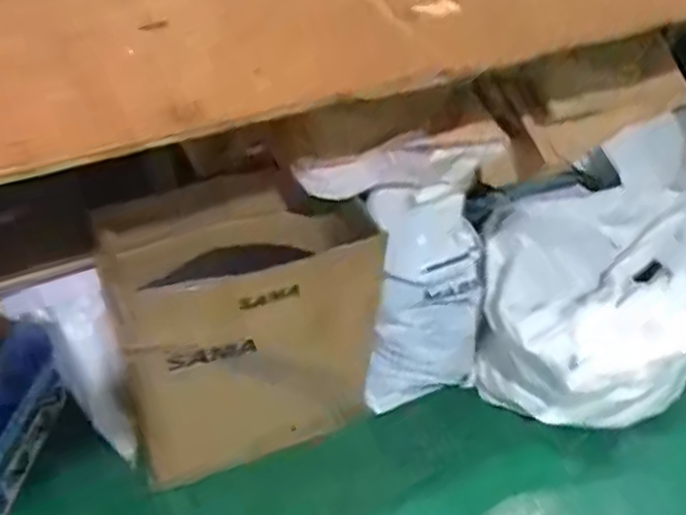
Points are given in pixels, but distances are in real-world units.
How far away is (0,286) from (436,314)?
0.882 meters

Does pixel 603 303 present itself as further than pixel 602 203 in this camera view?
No

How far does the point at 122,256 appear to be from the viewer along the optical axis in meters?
1.328

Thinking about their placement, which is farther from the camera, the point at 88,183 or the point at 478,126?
the point at 478,126

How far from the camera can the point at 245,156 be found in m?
1.326

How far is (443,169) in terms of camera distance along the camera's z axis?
55.08 inches

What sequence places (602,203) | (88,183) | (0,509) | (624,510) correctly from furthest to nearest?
(602,203), (624,510), (0,509), (88,183)

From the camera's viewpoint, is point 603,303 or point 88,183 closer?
point 88,183

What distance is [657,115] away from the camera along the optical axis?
173.6 cm

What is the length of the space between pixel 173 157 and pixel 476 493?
970 mm

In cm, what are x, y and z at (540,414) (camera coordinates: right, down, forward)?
(45.9, 36.6, 161.7)

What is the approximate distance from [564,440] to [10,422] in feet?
3.938

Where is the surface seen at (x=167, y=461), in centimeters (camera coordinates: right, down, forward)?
(-36.1, 42.0, 142.8)

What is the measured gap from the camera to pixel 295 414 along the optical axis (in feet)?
4.732

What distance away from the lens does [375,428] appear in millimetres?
1604

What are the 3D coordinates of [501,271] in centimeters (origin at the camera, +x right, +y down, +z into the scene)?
(34.6, 3.0, 152.2)

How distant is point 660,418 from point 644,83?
817 millimetres

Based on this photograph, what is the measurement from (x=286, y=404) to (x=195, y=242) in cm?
37.6

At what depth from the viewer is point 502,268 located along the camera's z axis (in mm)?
1524

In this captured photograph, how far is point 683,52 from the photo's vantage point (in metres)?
1.959

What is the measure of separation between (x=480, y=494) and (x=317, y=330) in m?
0.592

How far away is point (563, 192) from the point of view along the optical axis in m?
1.807

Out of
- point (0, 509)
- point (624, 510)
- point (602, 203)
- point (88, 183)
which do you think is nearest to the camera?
point (88, 183)
